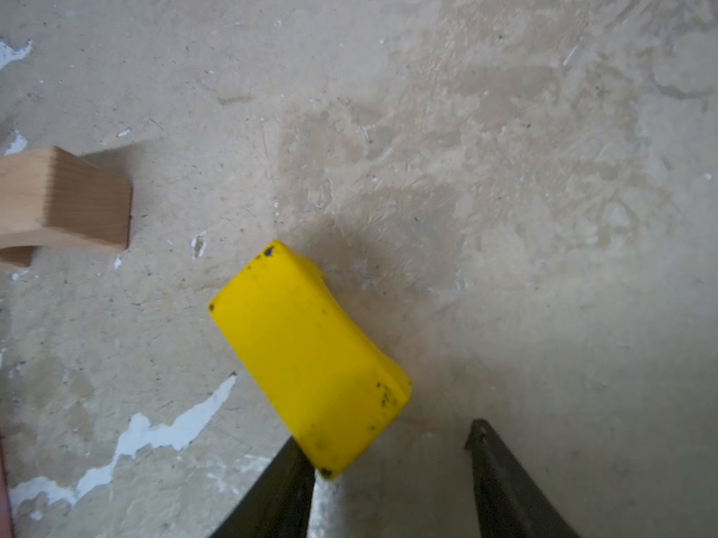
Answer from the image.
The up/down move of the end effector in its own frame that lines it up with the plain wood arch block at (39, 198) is 6.1 cm up.
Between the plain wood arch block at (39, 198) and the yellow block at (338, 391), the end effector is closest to the yellow block.
